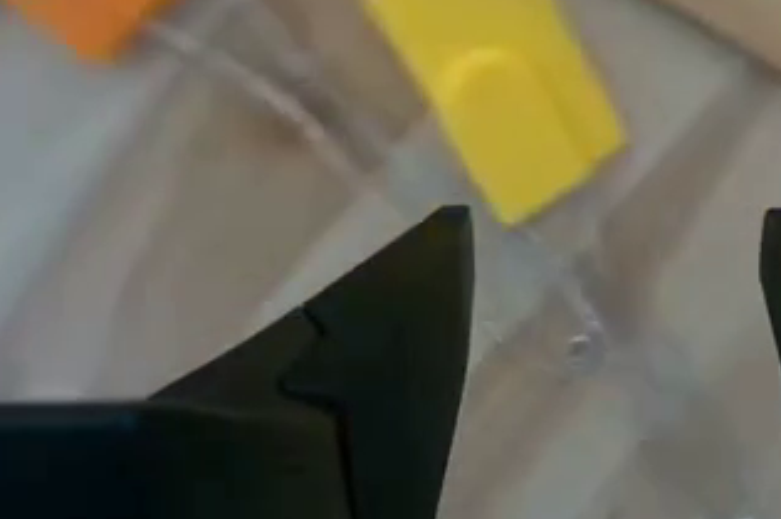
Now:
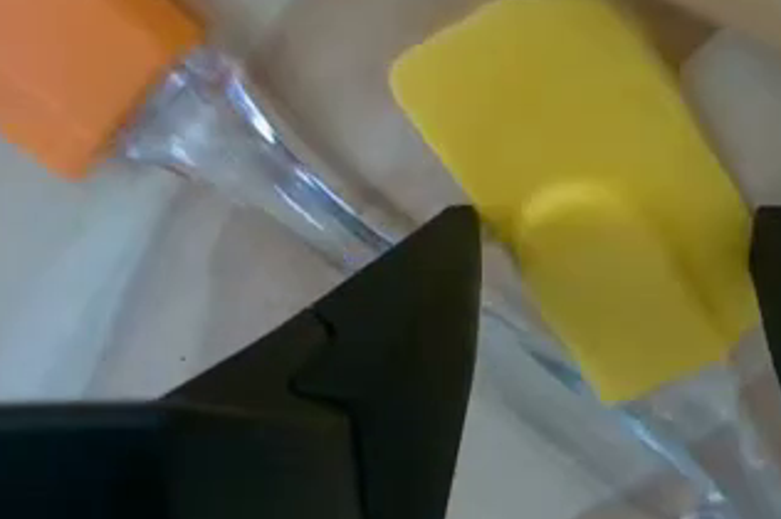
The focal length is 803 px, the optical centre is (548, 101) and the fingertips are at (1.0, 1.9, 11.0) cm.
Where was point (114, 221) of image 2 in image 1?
[107, 110]
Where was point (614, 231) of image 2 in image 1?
[516, 81]
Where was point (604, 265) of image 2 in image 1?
[509, 108]
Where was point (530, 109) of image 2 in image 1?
[457, 0]
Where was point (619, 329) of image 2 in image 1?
[522, 155]
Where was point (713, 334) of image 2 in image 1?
[580, 160]
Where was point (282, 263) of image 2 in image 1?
[249, 142]
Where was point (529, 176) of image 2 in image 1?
[458, 42]
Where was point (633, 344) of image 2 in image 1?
[525, 172]
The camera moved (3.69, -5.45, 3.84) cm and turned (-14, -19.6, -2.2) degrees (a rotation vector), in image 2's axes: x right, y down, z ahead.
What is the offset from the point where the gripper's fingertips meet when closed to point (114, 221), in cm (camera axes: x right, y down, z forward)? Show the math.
In image 1: (107, 110)
Lens distortion: small
Corrected for the turn = (107, 110) rotated by (14, 19.6, 2.2) degrees = (416, -92)
Shift in y = -92 - 221 = -313 px
Pixels from centre = -92 - 101 = -193 px
Depth = (focal length * move down - pixels from centre * move ahead) / shift = (803 * (-5.45) - (-193) * 3.84) / (-313) = (-4376.35 - (-741.12)) / (-313) = -3635.23 / (-313) = 11.6 cm
Right of the camera = (x - centre x) * depth / focal length = (114 - 548) * 11.6 / 803 = -6.3 cm
Down from the camera = (y - centre y) * depth / focal length = (221 - 101) * 11.6 / 803 = 1.7 cm
Offset = (right, down, depth) - fingertips = (-6.3, 1.7, 11.6) - (1.0, 1.9, 11.0) = (-7.3, -0.2, 0.6) cm
Between the fingers? no
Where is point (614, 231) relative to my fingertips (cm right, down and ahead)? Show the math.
In image 1: (516, 81)
Lens distortion: small
Corrected for the turn = (516, 81) rotated by (14, 19.6, 2.2) degrees = (809, -124)
Shift in y = -124 - 231 = -355 px
Pixels from centre = -124 - 101 = -225 px
Depth = (focal length * move down - pixels from centre * move ahead) / shift = (803 * (-5.45) - (-225) * 3.84) / (-355) = (-4376.35 - (-864)) / (-355) = -3512.35 / (-355) = 9.9 cm
Right of the camera = (x - centre x) * depth / focal length = (614 - 548) * 9.9 / 803 = 0.8 cm
Down from the camera = (y - centre y) * depth / focal length = (231 - 101) * 9.9 / 803 = 1.6 cm
Offset = (right, down, depth) - fingertips = (0.8, 1.6, 9.9) - (1.0, 1.9, 11.0) = (-0.2, -0.3, -1.1) cm
Between the fingers? yes
